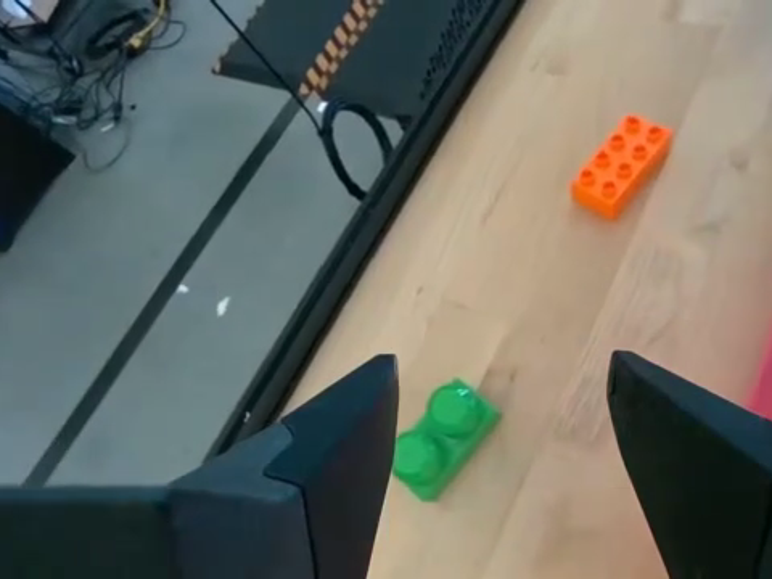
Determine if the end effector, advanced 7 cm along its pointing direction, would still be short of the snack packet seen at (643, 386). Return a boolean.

can't see any snack packet

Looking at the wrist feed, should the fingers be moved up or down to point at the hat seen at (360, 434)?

not found

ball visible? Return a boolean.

false

